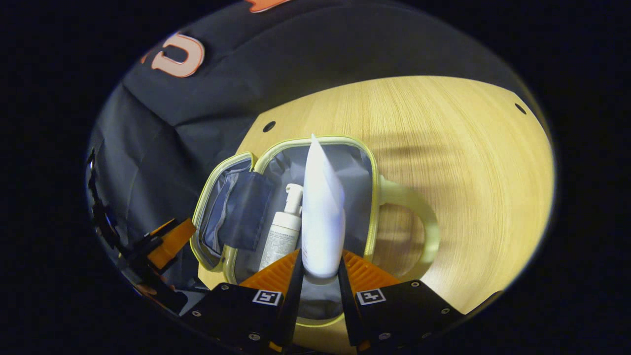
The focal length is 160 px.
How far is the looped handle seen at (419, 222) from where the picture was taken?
about 0.176 m

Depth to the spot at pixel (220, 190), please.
about 0.340 m

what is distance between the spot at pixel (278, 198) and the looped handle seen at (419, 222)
about 0.245 m

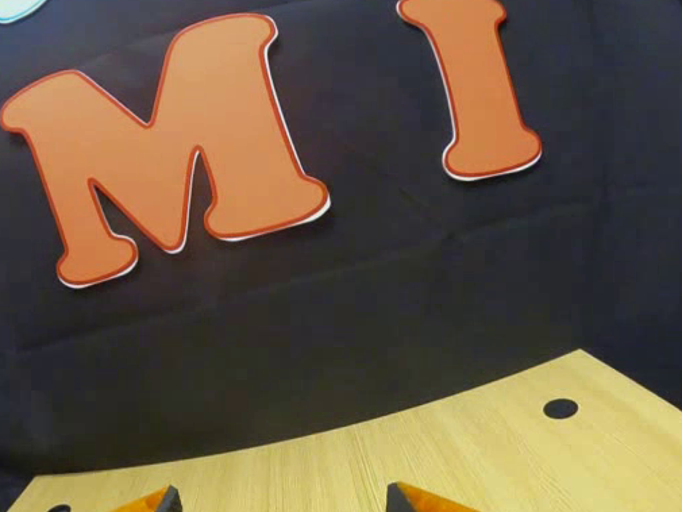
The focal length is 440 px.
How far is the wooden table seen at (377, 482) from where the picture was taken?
about 0.499 m

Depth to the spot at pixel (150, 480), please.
about 0.555 m

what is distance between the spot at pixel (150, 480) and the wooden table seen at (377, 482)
about 0.370 m

